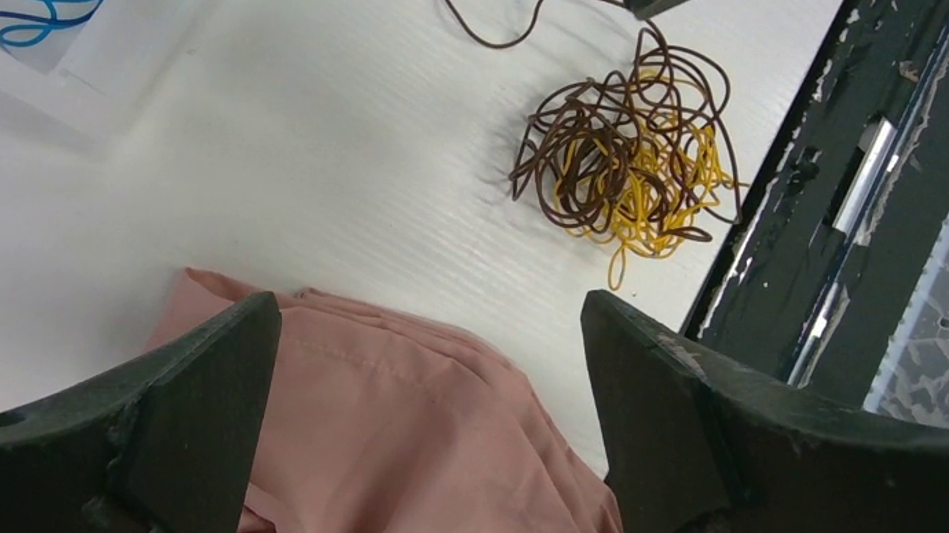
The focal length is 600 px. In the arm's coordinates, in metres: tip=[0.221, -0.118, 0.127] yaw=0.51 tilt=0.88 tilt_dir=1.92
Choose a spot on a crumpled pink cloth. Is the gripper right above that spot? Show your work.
Crumpled pink cloth: at (395, 433)
Spot straight below the gripper: (380, 264)
Gap right in the image ≈ 0.006 m
Gap up in the image ≈ -0.075 m
Image right, in the arm's axes = (cos(yaw), sin(yaw)) = (cos(0.51), sin(0.51)) = (0.873, 0.488)
Image up, in the arm's axes = (-sin(yaw), cos(yaw)) = (-0.488, 0.873)
Move = gap right × image right + gap up × image up = 0.006 × (0.873, 0.488) + (-0.075) × (-0.488, 0.873) = (0.042, -0.063) m
New position = tip + move = (0.221, -0.118) + (0.042, -0.063) = (0.263, -0.181) m
Distance to move = √(0.042² + (-0.063)²) = 0.076 m
Lined up (within 0.02 m)? 0.076 ≥ 0.02, so no
